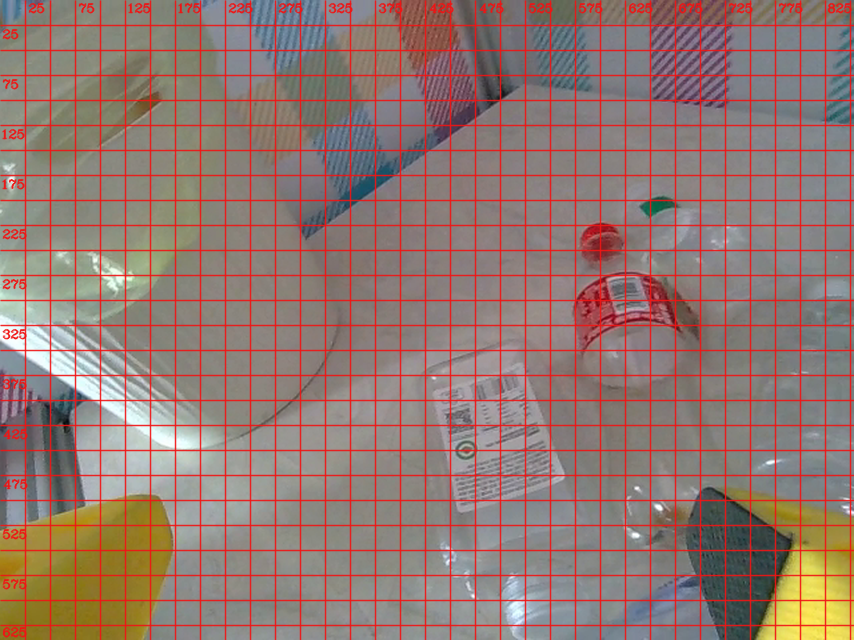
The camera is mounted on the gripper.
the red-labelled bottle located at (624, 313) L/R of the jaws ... right
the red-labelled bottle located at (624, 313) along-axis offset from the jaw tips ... 215 mm
